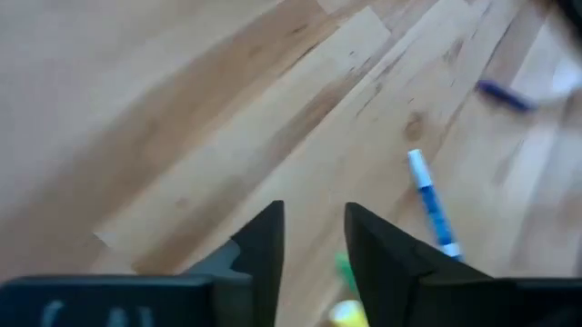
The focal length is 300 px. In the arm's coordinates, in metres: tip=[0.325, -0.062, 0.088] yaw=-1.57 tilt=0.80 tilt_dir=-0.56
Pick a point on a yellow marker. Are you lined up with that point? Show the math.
Yellow marker: pixel (346, 313)
Going straight down, the gripper lands at: (245, 234)
Offset right in the image ≈ 0.061 m
Offset up in the image ≈ -0.047 m
Image right, in the arm's axes = (cos(yaw), sin(yaw)) = (cos(-1.57), sin(-1.57)) = (0.001, -1.000)
Image up, in the arm's axes = (-sin(yaw), cos(yaw)) = (1.000, 0.001)
Move = offset right × image right + offset up × image up = 0.061 × (0.001, -1.000) + (-0.047) × (1.000, 0.001) = (-0.047, -0.061) m
Target = tip + move = (0.325, -0.062) + (-0.047, -0.061) = (0.278, -0.123) m
Distance to move = √((-0.047)² + (-0.061)²) = 0.077 m
Lined up (within 0.02 m)? 0.077 ≥ 0.02, so no
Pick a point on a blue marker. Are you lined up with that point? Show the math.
Blue marker: pixel (446, 237)
Going straight down, the gripper lands at: (245, 234)
Offset right in the image ≈ 0.161 m
Offset up in the image ≈ 0.001 m
Image right, in the arm's axes = (cos(yaw), sin(yaw)) = (cos(-1.57), sin(-1.57)) = (0.001, -1.000)
Image up, in the arm's axes = (-sin(yaw), cos(yaw)) = (1.000, 0.001)
Move = offset right × image right + offset up × image up = 0.161 × (0.001, -1.000) + 0.001 × (1.000, 0.001) = (0.001, -0.161) m
Target = tip + move = (0.325, -0.062) + (0.001, -0.161) = (0.326, -0.223) m
Distance to move = √(0.001² + (-0.161)²) = 0.161 m
Lined up (within 0.02 m)? 0.161 ≥ 0.02, so no
